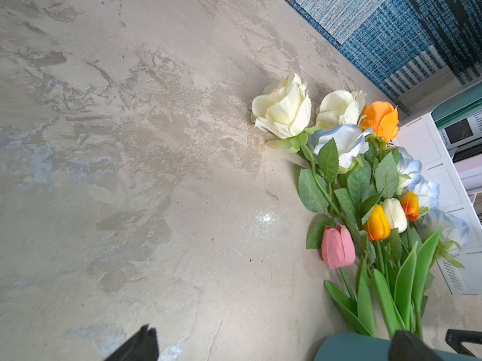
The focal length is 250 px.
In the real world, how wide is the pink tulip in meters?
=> 0.035 m
